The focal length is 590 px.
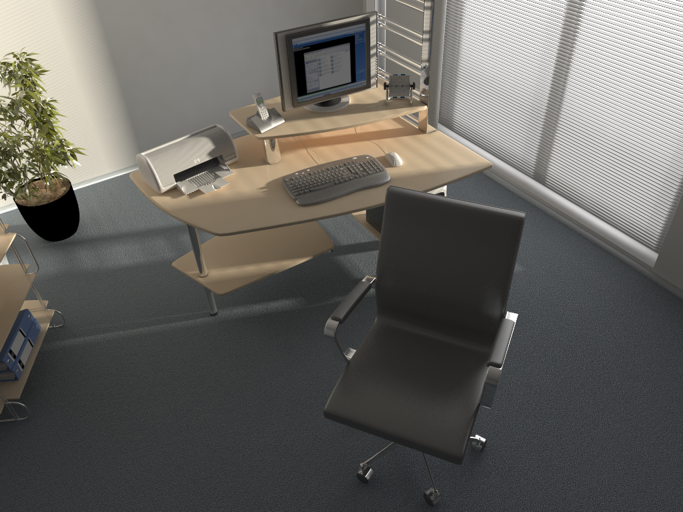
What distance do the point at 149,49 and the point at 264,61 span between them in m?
0.86

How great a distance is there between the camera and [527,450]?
245 centimetres

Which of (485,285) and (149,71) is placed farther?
(149,71)

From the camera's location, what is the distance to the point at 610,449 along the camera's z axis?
8.00 feet

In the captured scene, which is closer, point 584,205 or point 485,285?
point 485,285

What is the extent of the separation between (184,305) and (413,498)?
1.58m

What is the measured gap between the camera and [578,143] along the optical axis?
3.39 meters

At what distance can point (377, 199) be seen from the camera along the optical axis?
8.55ft

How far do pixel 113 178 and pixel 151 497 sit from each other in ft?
8.37

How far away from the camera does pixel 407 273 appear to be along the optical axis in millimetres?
2165

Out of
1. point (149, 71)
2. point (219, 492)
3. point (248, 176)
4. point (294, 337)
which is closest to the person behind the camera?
point (219, 492)

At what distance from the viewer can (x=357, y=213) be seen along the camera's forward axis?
3.54 m

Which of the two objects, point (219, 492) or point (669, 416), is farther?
point (669, 416)

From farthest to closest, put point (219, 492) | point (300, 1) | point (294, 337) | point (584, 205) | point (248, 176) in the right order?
point (300, 1), point (584, 205), point (294, 337), point (248, 176), point (219, 492)

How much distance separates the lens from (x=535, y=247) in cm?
345

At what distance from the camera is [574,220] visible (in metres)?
3.55

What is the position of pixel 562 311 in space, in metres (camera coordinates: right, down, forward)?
(1.14, 0.28, 3.05)

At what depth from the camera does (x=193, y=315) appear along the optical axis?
3.14 m

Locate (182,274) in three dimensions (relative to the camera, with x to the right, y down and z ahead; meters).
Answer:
(-0.91, 0.11, 3.39)

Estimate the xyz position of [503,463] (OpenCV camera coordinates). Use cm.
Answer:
(66, 85, 241)

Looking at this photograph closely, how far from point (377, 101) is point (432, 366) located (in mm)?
1454

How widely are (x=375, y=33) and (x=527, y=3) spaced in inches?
42.4

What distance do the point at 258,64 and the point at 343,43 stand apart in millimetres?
1788
